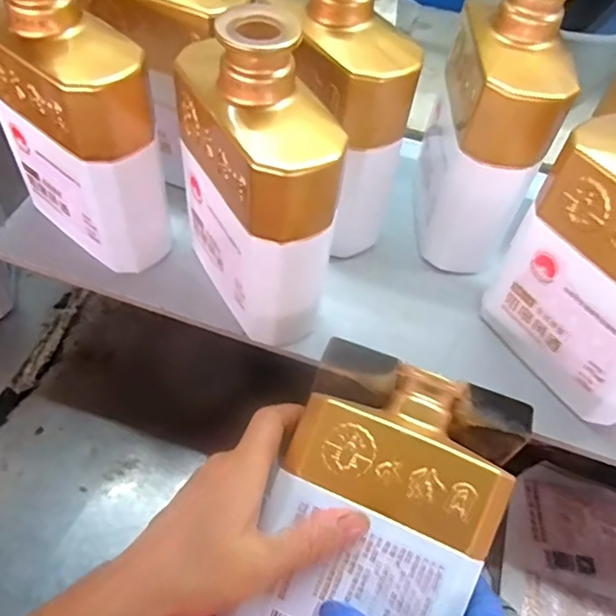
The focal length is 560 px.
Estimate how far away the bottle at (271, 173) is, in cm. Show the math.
Edge pixels: (249, 5), (285, 346)
Real size ≈ 18.5 cm
Size in pixels = √((285 − 249)² + (346 − 5)²) = 343 px
Depth = focal length × real size / size in pixels = 560 × 18.5 / 343 = 30.2 cm
